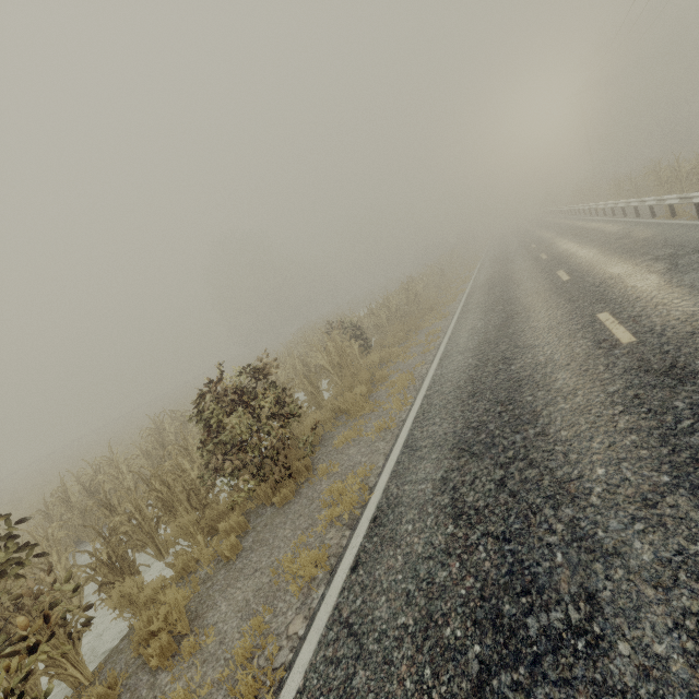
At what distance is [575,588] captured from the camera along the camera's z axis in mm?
2488

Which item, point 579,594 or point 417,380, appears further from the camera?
point 417,380

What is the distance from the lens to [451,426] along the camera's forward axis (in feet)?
18.2

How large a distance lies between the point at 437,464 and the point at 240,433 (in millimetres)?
3236

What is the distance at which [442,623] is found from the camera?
272cm

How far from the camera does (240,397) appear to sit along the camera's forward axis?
705 centimetres

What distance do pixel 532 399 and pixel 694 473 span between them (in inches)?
88.6

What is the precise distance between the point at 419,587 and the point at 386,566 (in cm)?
50

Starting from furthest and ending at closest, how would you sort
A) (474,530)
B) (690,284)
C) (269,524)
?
(690,284)
(269,524)
(474,530)

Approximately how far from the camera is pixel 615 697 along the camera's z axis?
189cm

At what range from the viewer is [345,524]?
4.76 meters

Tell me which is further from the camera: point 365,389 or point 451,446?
point 365,389

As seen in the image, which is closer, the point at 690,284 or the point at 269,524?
the point at 269,524

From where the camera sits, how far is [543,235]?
2425 centimetres

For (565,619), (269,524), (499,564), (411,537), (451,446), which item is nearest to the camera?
(565,619)

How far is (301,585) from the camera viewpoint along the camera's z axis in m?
4.02

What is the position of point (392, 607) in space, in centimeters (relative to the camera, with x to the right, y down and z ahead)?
(38, 227, 307)

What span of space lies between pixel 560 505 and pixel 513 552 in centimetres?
64

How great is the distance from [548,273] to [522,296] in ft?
7.37

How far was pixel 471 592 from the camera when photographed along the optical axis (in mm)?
2840

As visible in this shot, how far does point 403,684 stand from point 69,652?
4484 millimetres
